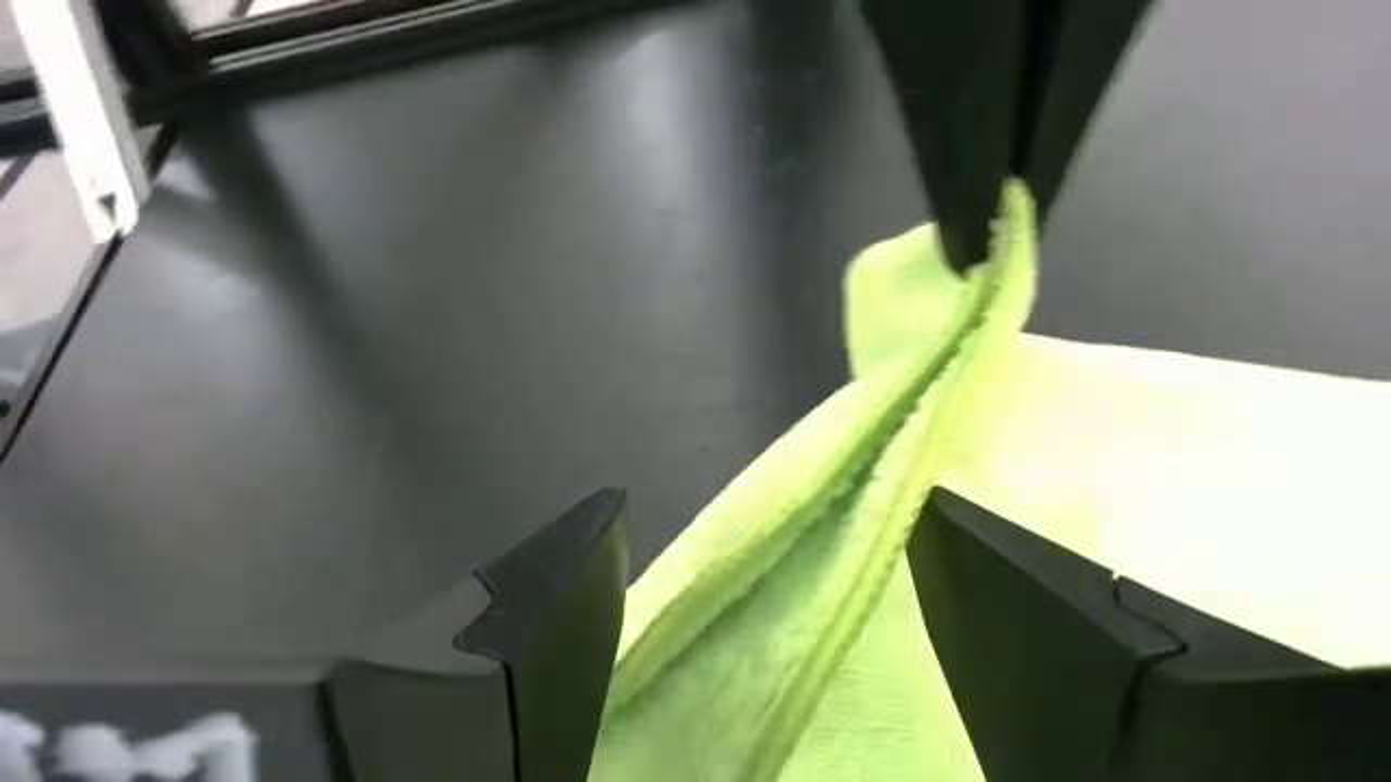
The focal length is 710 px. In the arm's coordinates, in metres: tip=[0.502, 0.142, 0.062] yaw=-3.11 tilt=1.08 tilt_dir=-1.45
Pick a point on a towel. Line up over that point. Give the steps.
Towel: pixel (1079, 433)
Spot straight below the gripper: (792, 664)
Error right in the picture ≈ 0.078 m
Error up in the picture ≈ 0.053 m
Picture right, in the arm's axes = (cos(yaw), sin(yaw)) = (cos(-3.11), sin(-3.11)) = (-1.000, -0.032)
Picture up, in the arm's axes = (-sin(yaw), cos(yaw)) = (0.032, -1.000)
Move = error right * picture right + error up * picture up = 0.078 * (-1.000, -0.032) + 0.053 * (0.032, -1.000) = (-0.076, -0.055) m
Goal = tip + move = (0.502, 0.142) + (-0.076, -0.055) = (0.426, 0.087) m
Distance to move = sqrt((-0.076)^2 + (-0.055)^2) = 0.094 m
Already lined up (within 0.02 m)? 0.094 >= 0.02, so no
